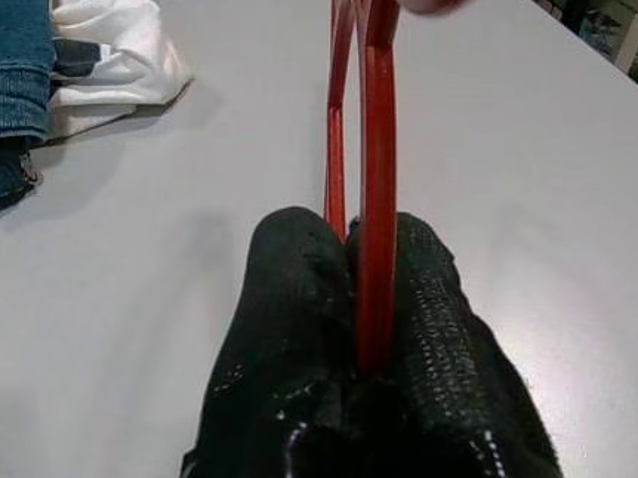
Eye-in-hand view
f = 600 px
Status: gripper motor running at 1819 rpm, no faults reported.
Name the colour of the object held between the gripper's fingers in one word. Red
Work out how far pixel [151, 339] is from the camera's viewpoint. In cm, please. roughly 19.9 cm
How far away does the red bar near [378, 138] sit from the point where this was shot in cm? roughly 6.2 cm
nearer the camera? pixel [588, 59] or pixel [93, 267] pixel [93, 267]
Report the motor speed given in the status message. 1819 rpm
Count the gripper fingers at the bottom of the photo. There are two gripper fingers.
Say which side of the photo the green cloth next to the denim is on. Left side, but the cloth is white.
